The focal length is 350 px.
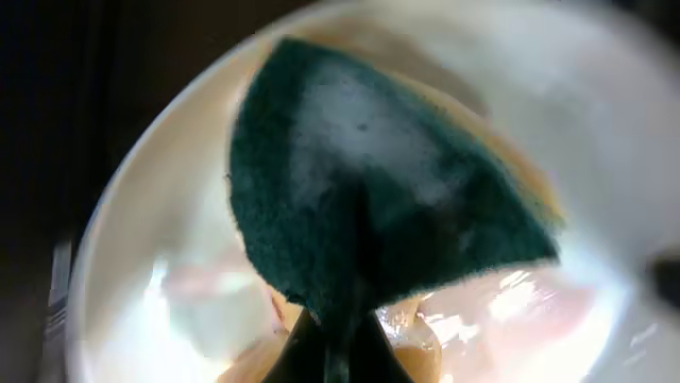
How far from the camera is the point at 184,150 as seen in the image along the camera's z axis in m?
0.098

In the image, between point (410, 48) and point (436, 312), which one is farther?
point (436, 312)

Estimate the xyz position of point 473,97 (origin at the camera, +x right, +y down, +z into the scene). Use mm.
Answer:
(39, -28, 101)

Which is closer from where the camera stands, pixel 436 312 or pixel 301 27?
pixel 301 27

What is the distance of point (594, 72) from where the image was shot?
10.3 cm

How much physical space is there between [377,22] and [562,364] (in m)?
0.133

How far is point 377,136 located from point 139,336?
9.7 cm

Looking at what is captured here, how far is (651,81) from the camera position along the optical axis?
10.4 cm

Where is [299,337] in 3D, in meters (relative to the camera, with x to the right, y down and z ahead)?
(-0.009, 0.030, 0.072)

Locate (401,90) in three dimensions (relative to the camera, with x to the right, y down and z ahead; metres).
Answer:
(0.016, -0.027, 0.092)

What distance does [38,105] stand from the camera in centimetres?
8.9

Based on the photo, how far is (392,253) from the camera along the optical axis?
91 mm

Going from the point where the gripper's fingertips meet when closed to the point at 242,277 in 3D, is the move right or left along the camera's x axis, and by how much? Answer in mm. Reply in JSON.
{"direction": "left", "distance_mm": 30}

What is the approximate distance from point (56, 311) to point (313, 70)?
0.103 meters

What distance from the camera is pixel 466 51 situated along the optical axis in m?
0.096

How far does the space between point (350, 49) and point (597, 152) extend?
8.5 centimetres

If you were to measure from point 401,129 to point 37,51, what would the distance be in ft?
0.309

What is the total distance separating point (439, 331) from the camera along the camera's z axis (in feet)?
0.392

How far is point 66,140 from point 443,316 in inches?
4.93

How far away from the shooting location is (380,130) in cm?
8.9

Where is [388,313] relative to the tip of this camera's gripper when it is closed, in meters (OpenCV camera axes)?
(0.015, 0.001, 0.005)

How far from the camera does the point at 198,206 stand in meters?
0.103

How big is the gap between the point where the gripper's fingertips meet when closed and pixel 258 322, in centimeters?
3.2

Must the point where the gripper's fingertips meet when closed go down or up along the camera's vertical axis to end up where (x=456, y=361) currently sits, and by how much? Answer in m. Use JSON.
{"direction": "down", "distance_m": 0.027}
